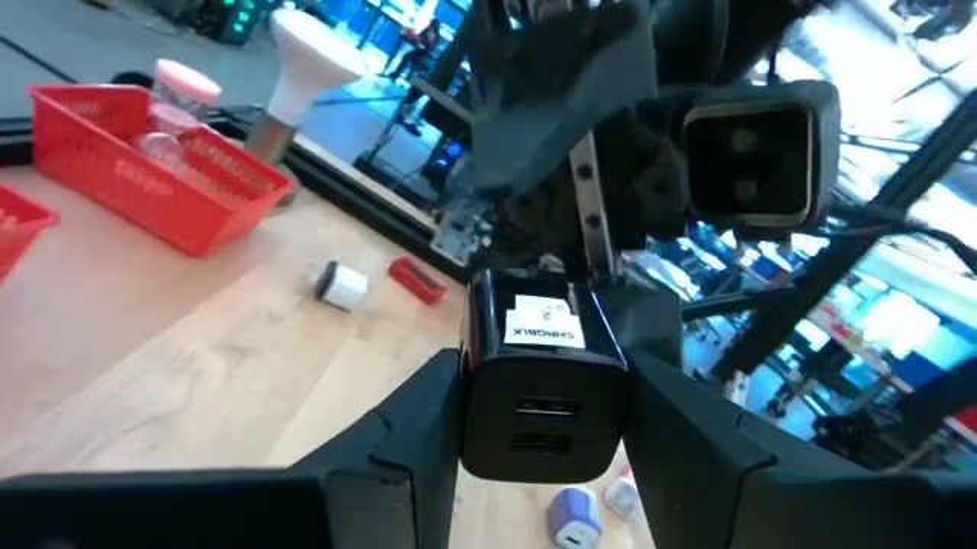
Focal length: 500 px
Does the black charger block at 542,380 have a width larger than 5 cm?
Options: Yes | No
No
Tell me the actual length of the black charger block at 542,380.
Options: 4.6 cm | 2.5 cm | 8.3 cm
4.6 cm
